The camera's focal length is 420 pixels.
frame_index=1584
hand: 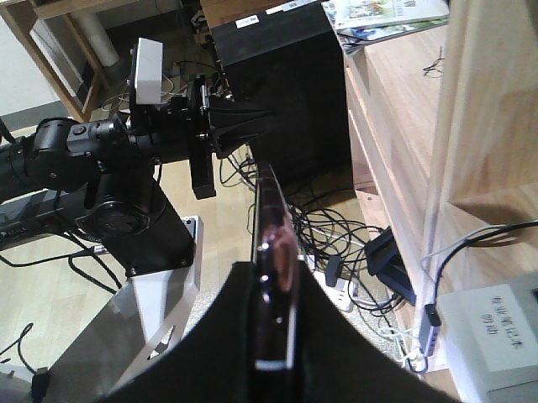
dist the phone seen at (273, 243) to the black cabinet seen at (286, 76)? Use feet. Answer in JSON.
{"answer_ft": 4.1}

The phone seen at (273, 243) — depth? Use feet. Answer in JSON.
{"answer_ft": 0.3}

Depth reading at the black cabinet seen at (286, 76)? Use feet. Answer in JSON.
{"answer_ft": 4.2}

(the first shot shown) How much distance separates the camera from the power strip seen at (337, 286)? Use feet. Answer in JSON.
{"answer_ft": 4.2}

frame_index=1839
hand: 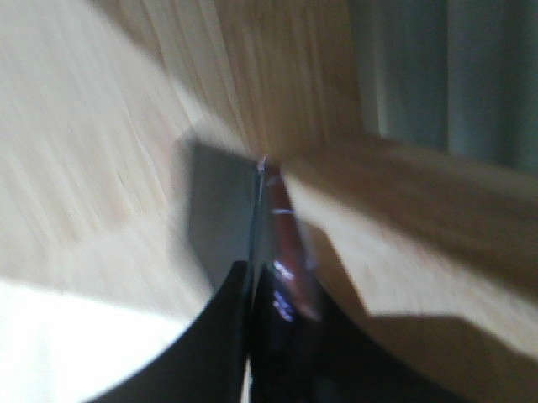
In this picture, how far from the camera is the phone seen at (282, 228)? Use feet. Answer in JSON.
{"answer_ft": 0.3}

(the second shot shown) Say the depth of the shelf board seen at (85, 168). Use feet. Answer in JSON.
{"answer_ft": 0.8}

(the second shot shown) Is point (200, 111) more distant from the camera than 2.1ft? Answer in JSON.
{"answer": false}

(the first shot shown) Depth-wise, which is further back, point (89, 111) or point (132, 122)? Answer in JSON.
{"answer": "point (89, 111)"}

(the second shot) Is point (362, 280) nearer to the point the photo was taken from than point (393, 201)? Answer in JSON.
{"answer": true}

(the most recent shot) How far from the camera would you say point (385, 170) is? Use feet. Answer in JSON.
{"answer_ft": 1.0}

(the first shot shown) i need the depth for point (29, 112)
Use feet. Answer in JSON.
{"answer_ft": 7.5}

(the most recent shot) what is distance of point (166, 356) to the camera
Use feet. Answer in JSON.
{"answer_ft": 0.2}

